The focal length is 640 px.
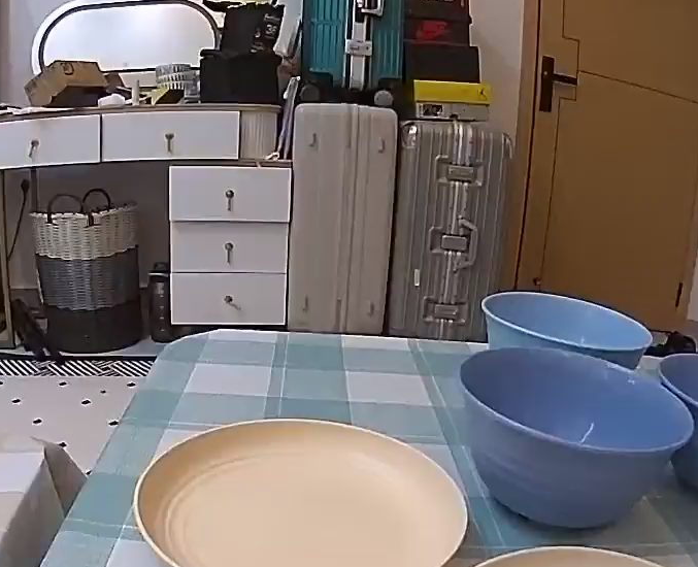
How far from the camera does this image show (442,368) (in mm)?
824

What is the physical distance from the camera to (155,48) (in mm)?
2498

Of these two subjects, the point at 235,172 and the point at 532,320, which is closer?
the point at 532,320

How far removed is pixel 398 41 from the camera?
7.420 ft

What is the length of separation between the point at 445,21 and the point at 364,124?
639 mm

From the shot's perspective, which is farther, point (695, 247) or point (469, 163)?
point (695, 247)

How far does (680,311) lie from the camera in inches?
128.74

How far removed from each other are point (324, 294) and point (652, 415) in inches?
72.77

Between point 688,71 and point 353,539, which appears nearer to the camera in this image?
point 353,539

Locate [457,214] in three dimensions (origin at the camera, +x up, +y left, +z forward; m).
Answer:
(0.258, -0.395, 2.290)

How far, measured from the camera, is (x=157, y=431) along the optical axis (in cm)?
58.6

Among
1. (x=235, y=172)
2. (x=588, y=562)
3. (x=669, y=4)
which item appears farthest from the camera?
(x=669, y=4)

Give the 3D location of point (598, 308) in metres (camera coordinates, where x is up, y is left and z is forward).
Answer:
(-0.023, -0.329, 0.789)

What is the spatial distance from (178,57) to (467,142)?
1252mm

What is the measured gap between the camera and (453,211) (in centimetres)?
228.7

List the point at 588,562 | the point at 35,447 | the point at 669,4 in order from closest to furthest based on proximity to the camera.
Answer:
the point at 588,562
the point at 35,447
the point at 669,4

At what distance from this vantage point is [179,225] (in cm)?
221.6

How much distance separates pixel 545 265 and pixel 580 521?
9.088 ft

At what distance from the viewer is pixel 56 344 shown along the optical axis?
225.6 cm

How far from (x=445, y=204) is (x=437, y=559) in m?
1.97

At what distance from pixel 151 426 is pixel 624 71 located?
3086 millimetres

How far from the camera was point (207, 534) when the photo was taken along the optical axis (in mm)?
422

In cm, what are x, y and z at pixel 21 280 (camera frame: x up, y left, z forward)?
(5.8, 142.1, 250.4)
